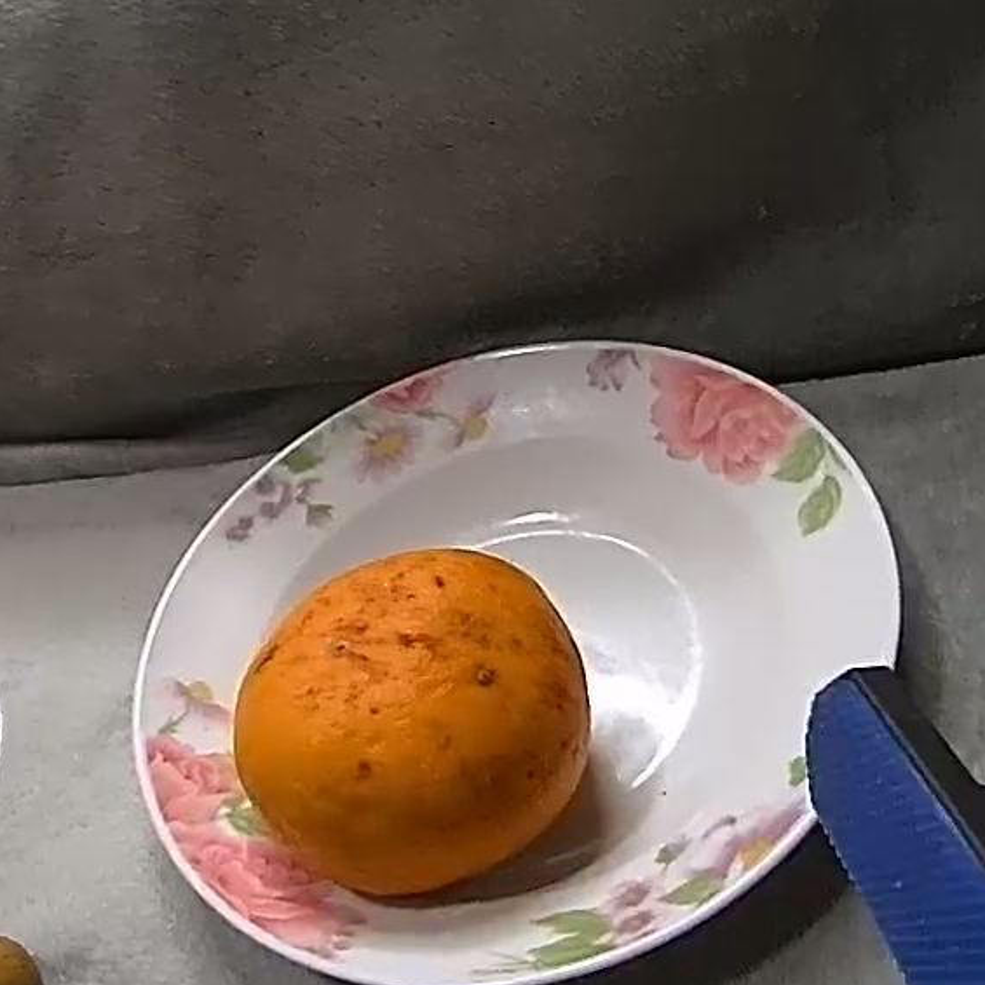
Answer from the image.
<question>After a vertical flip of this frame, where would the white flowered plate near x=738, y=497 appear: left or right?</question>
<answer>Right.</answer>
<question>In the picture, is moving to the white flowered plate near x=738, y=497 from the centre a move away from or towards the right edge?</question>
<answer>Towards.</answer>
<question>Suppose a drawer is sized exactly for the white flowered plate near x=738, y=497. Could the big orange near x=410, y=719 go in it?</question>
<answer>Yes.</answer>
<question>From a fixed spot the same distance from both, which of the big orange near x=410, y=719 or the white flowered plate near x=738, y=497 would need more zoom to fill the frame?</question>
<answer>The big orange.</answer>
